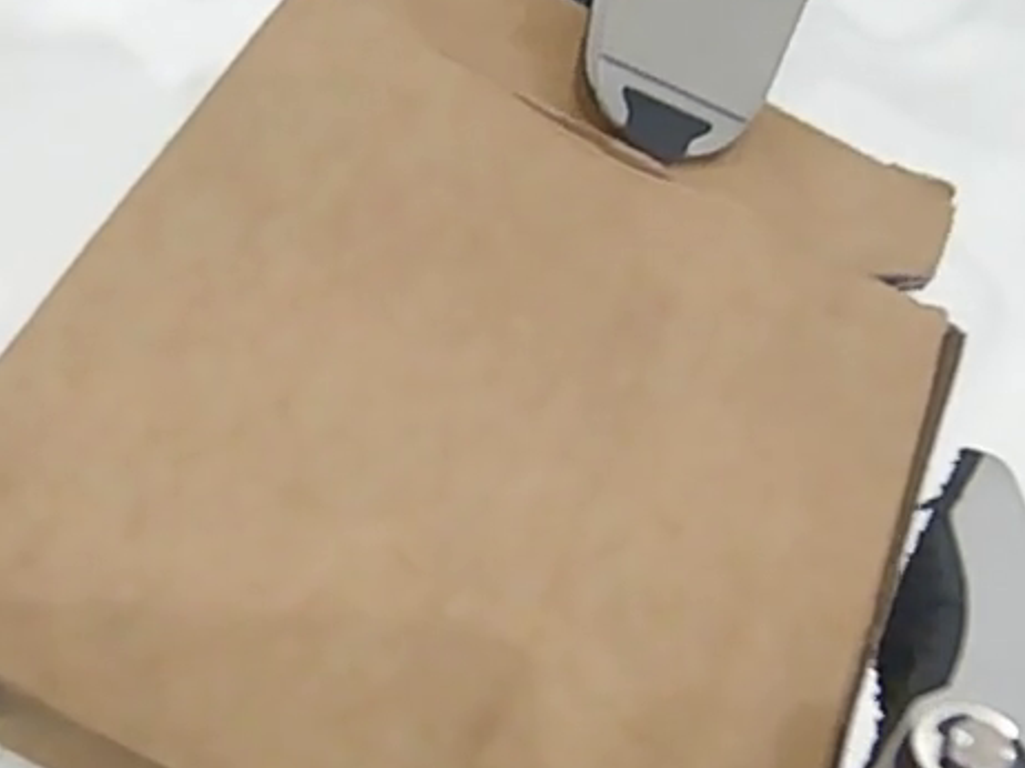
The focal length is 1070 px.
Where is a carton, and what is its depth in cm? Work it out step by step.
Pixel: (433, 489)
Edges: (81, 255), (857, 671)
Size in the image = √((857 − 81)² + (671 − 255)²) = 880 px
True size ≈ 8.1 cm
Distance = focal length × true size / size in the image = 1070 × 8.1 / 880 = 9.8 cm
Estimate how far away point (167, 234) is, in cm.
10.3
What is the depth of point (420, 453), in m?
0.094
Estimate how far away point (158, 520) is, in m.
0.087
